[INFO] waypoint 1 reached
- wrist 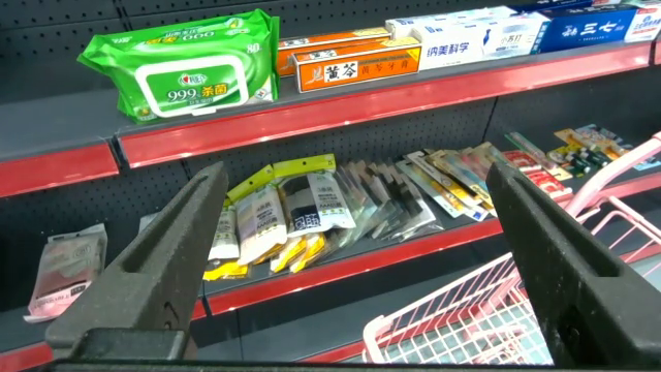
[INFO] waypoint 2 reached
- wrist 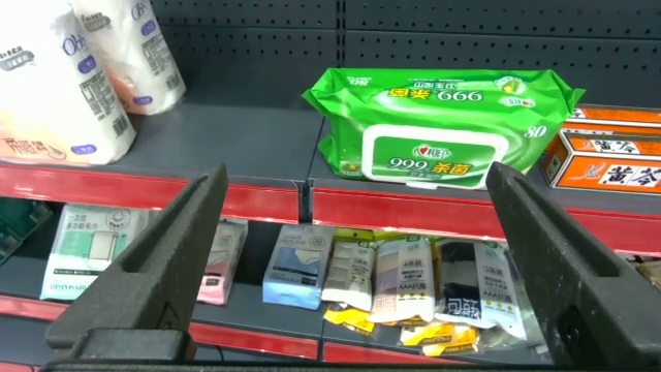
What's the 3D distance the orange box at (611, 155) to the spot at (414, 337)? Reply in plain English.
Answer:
Straight line: 43.4 cm.
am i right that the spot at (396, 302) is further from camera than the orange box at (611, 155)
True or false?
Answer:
true
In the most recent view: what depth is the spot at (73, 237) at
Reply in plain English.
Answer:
I'd estimate 74.0 cm.
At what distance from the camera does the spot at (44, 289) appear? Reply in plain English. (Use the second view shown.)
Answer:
The depth is 71.8 cm.
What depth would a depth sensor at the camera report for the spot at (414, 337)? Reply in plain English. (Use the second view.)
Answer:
60.4 cm or so.
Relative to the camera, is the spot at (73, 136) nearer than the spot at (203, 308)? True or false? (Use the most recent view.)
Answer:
true
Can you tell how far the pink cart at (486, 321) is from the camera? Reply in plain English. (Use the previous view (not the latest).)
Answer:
107.2 cm from the camera.
